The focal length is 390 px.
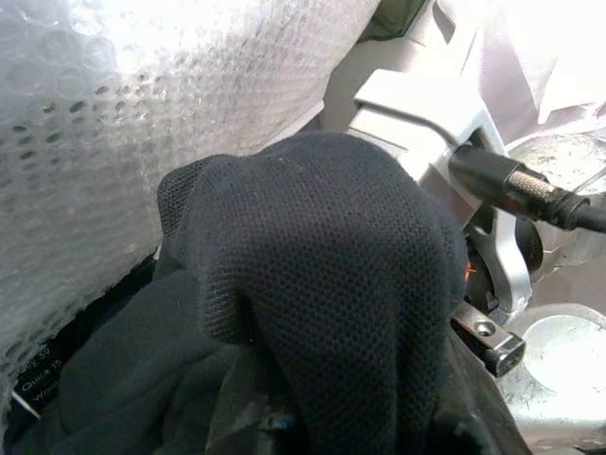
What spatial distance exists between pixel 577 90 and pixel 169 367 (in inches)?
13.80

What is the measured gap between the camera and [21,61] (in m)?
0.086

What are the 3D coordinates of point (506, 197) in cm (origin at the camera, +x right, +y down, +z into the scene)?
(5.1, -0.8, 9.7)

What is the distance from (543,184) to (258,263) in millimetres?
76

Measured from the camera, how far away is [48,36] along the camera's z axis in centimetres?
8.7

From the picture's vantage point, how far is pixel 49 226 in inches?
5.21

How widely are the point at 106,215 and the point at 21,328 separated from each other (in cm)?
6.0

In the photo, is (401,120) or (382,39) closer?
(401,120)

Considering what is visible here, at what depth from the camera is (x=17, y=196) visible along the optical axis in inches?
4.44

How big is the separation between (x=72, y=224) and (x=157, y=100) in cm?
5.6

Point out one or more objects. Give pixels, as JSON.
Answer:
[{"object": "black mesh garment", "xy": [322, 285]}]

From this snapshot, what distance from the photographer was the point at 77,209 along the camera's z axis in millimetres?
137

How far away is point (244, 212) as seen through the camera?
5.9cm

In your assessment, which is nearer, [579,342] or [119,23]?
[119,23]

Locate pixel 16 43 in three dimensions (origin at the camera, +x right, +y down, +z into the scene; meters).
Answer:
(-0.062, -0.040, 0.083)

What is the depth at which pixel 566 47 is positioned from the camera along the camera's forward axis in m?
0.295

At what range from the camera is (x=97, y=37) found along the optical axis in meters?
0.097

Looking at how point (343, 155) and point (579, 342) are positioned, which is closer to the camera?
point (343, 155)
